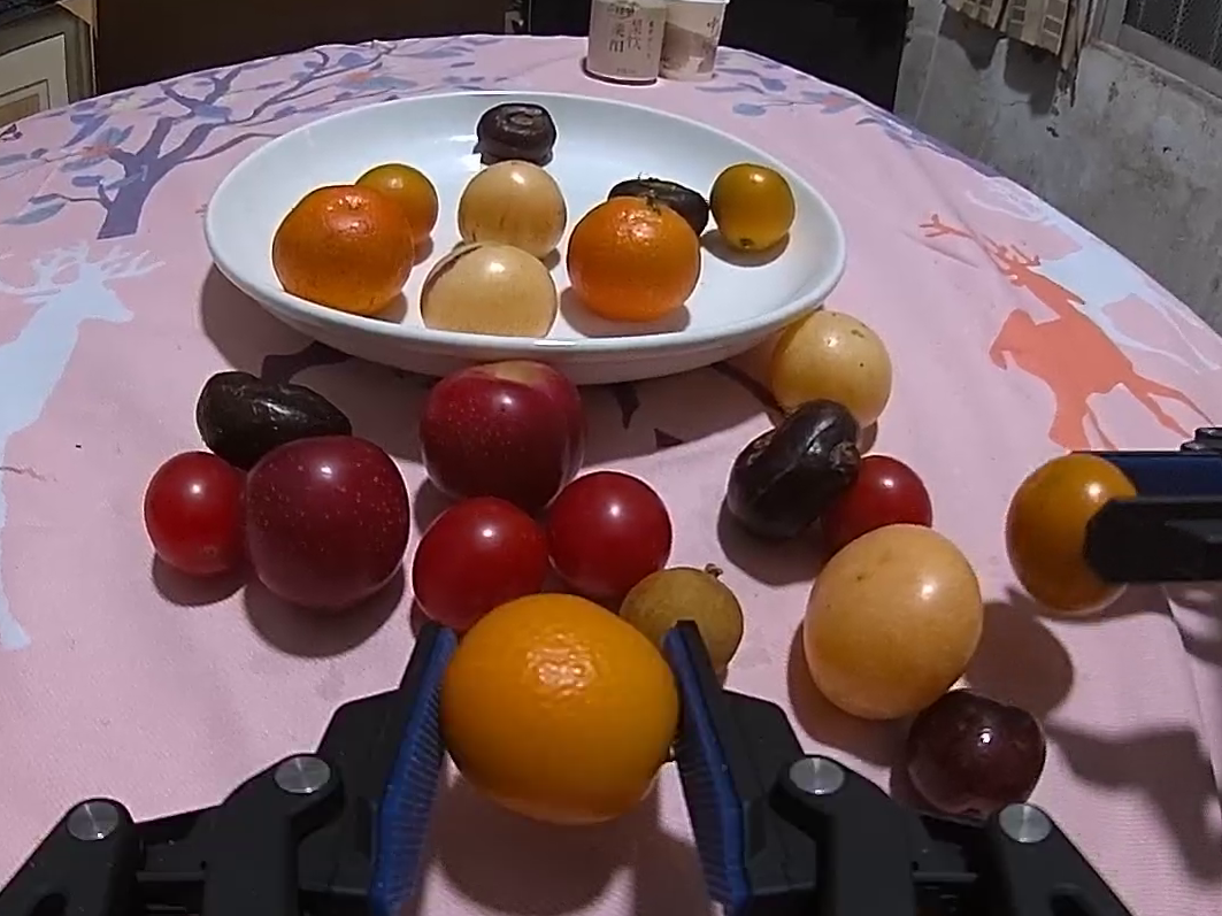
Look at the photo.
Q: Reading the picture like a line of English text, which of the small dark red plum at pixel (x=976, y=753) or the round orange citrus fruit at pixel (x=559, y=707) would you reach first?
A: The round orange citrus fruit
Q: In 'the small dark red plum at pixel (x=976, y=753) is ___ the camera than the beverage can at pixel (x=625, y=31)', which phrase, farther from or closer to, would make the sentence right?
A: Closer to
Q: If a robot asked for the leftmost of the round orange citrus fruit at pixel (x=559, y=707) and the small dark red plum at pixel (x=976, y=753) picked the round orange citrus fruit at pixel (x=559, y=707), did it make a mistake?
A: No
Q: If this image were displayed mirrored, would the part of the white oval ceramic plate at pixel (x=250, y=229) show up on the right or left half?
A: Right
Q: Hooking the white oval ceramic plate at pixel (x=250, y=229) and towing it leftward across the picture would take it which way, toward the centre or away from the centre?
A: Away from the centre
